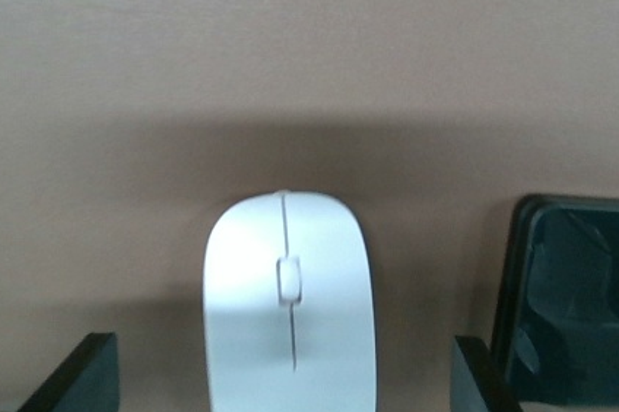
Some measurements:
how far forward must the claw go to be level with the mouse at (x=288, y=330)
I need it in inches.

Approx. 0.8 inches

